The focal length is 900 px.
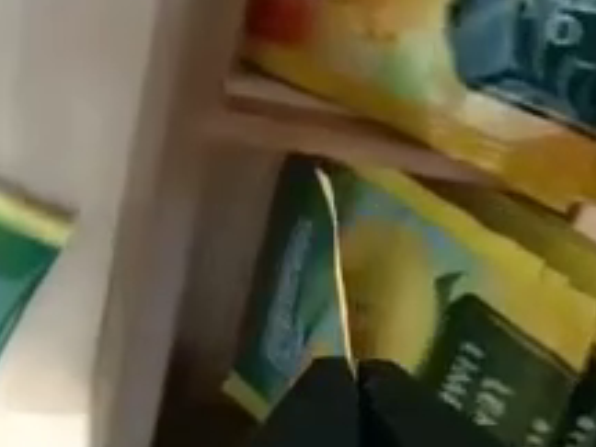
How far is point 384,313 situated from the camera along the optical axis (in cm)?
14.2

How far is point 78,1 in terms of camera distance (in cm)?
16.8

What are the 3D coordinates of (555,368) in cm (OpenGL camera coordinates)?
(3.6, -2.0, -12.5)

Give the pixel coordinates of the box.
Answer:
[233,95]

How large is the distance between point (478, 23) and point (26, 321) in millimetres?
117

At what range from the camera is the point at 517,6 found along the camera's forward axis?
127 millimetres

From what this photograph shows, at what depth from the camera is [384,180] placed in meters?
0.14

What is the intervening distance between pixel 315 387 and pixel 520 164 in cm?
5.3

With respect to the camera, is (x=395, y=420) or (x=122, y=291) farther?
(x=122, y=291)

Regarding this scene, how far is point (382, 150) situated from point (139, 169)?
66 millimetres

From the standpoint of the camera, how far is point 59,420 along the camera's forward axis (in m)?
0.20

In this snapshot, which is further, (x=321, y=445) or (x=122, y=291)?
(x=122, y=291)

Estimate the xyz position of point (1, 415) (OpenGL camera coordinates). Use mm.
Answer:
(-67, -44, -201)

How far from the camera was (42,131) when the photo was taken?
0.18m

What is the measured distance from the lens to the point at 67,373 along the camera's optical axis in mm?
200

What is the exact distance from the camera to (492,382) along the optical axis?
131 mm

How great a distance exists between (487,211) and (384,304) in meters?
0.02
